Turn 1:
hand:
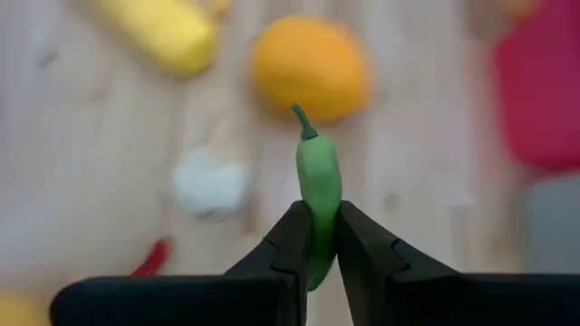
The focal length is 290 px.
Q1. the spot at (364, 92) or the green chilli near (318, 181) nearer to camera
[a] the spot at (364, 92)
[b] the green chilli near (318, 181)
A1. b

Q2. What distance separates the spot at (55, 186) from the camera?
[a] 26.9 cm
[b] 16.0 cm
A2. b

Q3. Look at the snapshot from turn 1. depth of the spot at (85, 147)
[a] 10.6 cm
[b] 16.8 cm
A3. b

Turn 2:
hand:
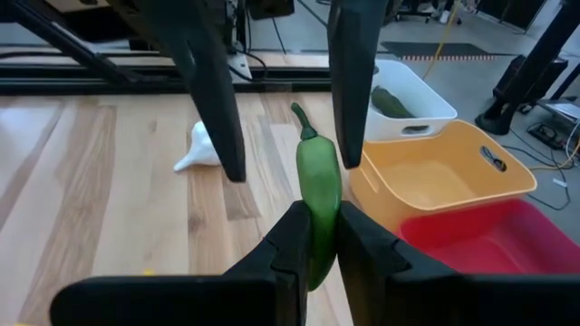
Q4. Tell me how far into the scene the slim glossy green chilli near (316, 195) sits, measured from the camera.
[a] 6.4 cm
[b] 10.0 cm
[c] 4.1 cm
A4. b

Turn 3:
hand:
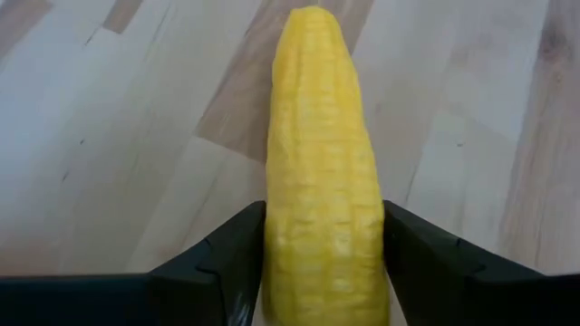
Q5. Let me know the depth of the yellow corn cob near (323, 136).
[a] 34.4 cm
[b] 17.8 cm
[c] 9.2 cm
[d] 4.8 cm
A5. c

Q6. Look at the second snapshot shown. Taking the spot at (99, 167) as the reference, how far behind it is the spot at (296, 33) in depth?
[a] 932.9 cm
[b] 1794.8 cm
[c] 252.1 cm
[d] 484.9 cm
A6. c

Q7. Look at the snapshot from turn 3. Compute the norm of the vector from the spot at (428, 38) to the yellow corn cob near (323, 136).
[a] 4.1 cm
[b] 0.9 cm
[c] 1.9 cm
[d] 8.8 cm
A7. d

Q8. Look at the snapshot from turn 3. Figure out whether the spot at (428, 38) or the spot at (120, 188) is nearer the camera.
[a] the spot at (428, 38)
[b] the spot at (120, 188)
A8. b

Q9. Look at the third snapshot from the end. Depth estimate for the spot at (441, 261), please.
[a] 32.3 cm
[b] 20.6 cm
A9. b

